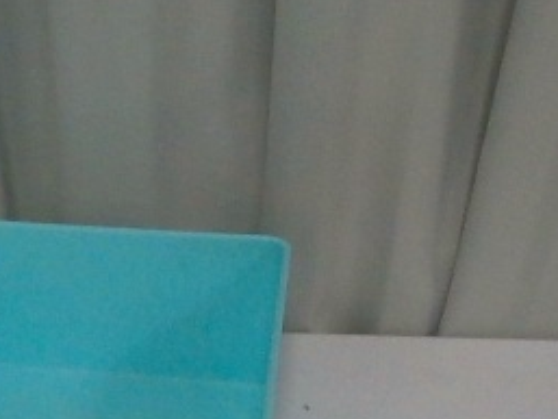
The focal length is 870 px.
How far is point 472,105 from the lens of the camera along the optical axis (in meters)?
0.533

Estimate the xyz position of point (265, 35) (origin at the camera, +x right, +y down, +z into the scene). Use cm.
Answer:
(-0.8, -9.8, 50.9)

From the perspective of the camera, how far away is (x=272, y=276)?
0.505 meters

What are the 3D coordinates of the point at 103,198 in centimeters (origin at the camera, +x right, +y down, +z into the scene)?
(-11.1, -0.6, 54.4)

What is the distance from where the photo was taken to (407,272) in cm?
58.3

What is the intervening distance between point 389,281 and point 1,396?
0.264m

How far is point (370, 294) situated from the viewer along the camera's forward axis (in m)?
0.595

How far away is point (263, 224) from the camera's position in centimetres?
56.1

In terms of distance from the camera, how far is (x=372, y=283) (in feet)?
1.938

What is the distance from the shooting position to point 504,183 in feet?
1.777

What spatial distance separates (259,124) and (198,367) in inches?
6.09

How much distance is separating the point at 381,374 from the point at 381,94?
0.592 feet

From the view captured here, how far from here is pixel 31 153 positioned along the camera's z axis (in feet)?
1.757

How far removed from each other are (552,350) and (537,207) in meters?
0.114

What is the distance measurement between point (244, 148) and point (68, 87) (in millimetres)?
111

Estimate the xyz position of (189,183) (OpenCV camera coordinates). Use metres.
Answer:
(-0.056, -0.016, 0.546)

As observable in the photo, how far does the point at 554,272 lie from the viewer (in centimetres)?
57.9

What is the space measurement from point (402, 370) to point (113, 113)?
249 millimetres
